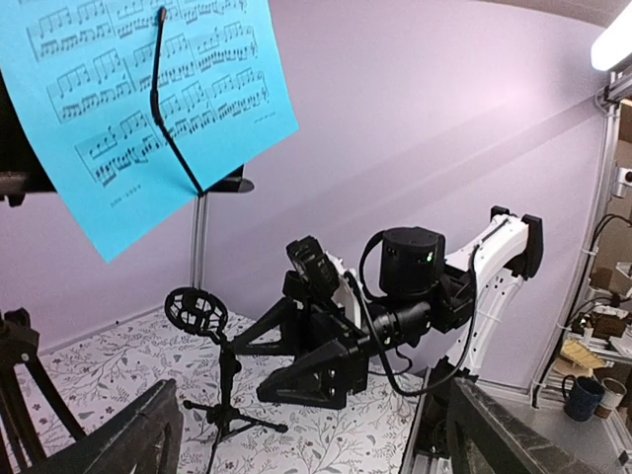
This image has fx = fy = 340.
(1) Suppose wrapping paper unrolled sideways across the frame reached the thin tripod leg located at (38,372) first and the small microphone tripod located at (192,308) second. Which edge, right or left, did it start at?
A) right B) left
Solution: B)
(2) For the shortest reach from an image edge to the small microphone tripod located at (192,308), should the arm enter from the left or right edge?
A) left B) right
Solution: A)
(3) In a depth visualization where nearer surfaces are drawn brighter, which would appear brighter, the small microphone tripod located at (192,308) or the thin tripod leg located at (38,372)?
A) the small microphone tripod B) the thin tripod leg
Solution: B)
